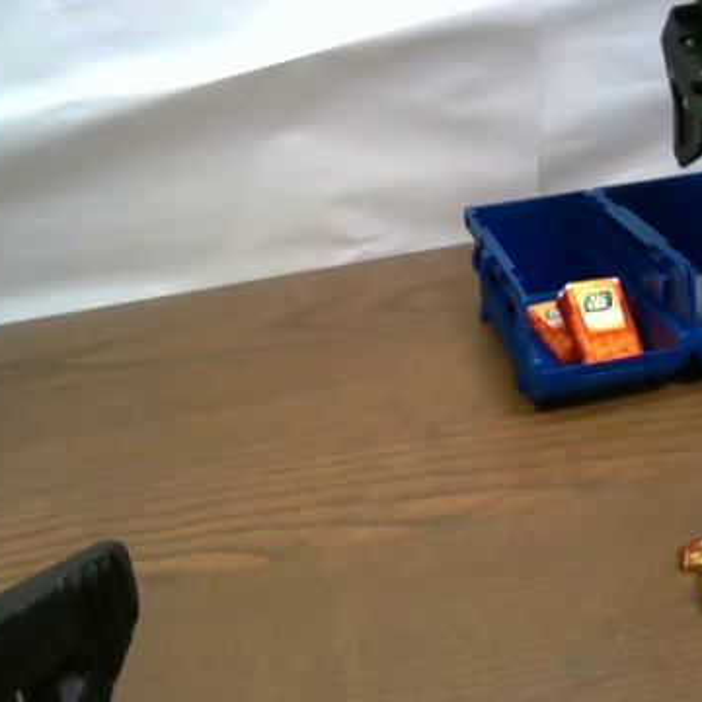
Answer right or left: where is the orange box located at (593, 309) relative to the gold candy located at (699, 552) in the photo?
left
Which direction in the image, down or up, should the gold candy located at (699, 552) be moved toward the orange box located at (593, 309)?
up
Would you say the orange box located at (593, 309) is wider than 3 inches?
no
